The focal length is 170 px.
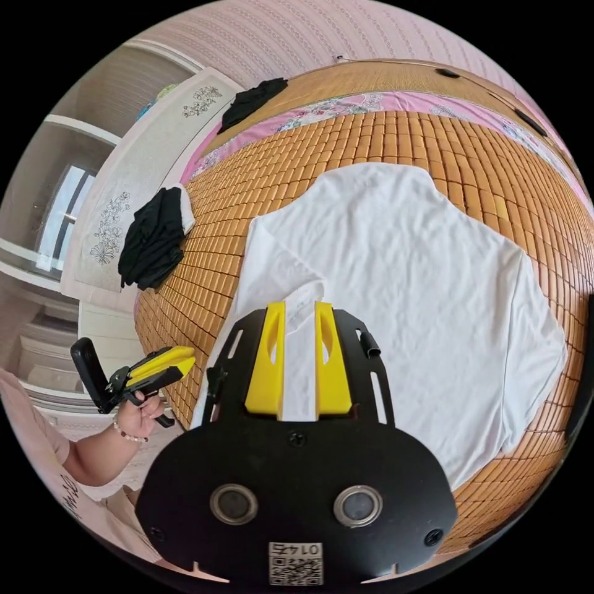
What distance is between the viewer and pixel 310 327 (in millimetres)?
198

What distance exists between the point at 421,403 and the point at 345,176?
0.909 feet

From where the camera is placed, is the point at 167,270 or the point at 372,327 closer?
the point at 372,327

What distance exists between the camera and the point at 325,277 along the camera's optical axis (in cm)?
19.1

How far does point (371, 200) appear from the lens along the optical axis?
0.174m

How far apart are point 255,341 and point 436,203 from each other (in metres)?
0.222

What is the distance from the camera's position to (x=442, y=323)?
0.123m

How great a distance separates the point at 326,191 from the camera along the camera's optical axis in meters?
0.208

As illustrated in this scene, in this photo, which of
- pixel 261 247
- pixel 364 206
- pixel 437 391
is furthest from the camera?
pixel 261 247

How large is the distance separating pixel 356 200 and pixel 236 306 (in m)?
0.219

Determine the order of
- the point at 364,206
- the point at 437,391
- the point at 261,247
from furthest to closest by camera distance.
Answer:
the point at 261,247 → the point at 364,206 → the point at 437,391

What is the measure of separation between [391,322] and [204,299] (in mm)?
308

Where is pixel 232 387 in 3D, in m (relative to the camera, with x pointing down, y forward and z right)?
(0.035, 0.063, -0.027)

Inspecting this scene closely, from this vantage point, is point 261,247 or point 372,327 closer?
point 372,327

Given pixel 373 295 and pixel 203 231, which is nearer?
pixel 373 295

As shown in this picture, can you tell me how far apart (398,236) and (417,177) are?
0.087 metres

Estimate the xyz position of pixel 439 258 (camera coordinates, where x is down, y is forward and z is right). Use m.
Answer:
(-0.042, 0.131, 0.136)

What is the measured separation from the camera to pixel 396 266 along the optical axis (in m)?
0.153

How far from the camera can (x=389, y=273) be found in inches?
6.16

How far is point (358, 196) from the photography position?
183 millimetres

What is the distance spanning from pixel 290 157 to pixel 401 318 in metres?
0.339

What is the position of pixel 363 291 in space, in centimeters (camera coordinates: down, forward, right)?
(-1.1, 16.7, 6.6)

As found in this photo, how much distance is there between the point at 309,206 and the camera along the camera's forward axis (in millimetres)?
218
